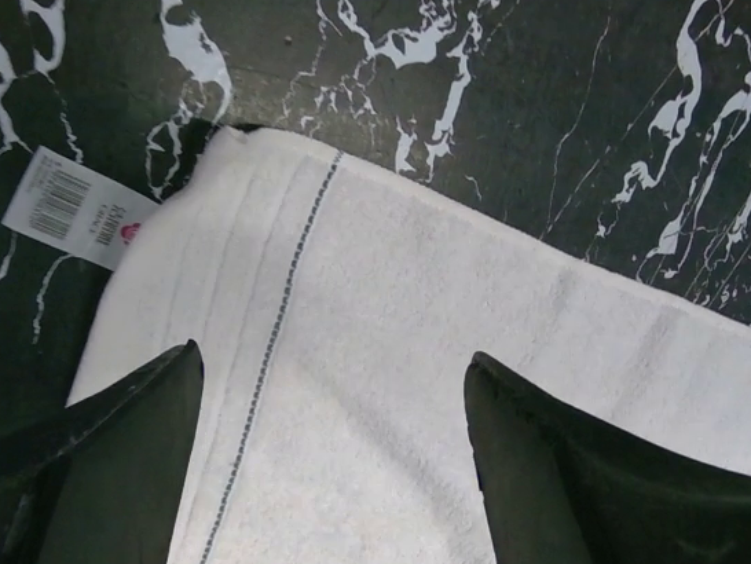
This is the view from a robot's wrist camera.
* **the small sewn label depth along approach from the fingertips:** 6.7 cm
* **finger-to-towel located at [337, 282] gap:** 9.8 cm
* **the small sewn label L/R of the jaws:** left
